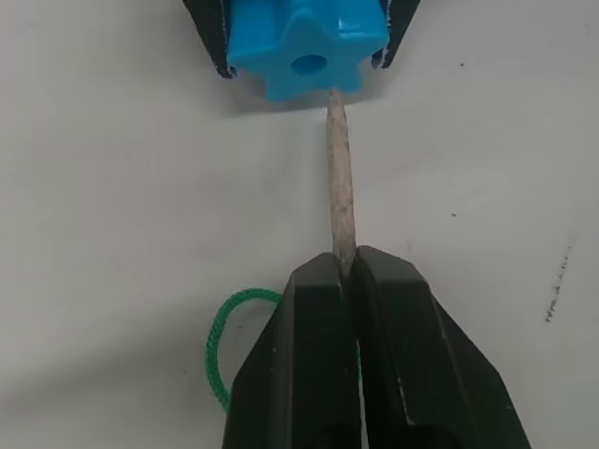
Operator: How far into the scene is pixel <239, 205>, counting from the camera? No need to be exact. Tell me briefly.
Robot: The range from the camera to pixel <239, 205> is 0.13 metres.
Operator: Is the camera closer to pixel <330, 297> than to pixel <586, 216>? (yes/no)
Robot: Yes
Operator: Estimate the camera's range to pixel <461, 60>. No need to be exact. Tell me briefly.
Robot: Pixel <461, 60> is at a depth of 0.13 metres.
